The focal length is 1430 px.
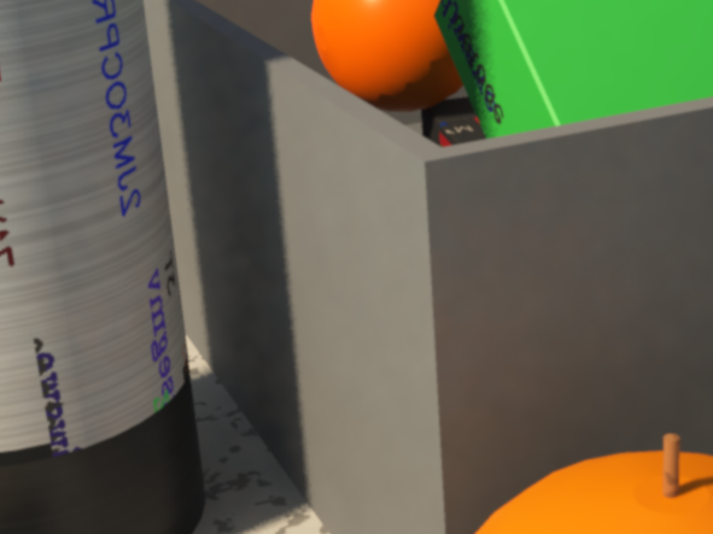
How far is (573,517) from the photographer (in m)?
0.227

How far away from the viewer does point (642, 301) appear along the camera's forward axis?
11.14 inches

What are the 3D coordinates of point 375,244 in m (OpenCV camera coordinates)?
(0.004, -0.005, 0.288)

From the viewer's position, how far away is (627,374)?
28.7 centimetres

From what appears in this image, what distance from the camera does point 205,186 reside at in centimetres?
41.7

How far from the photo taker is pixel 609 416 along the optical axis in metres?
0.289

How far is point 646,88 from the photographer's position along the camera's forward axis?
350mm

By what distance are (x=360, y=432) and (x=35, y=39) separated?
0.365ft

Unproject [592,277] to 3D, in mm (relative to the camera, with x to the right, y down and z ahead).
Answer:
(46, 2, 277)

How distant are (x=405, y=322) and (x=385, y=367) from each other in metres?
0.020

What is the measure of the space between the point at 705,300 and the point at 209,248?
181mm

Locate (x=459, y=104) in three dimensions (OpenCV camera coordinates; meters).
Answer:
(0.042, -0.067, 0.584)

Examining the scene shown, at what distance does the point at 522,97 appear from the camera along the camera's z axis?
0.354 metres

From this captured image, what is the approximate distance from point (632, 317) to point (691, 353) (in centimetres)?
1.8

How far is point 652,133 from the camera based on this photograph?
0.271 meters

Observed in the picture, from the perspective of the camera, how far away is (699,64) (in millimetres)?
356
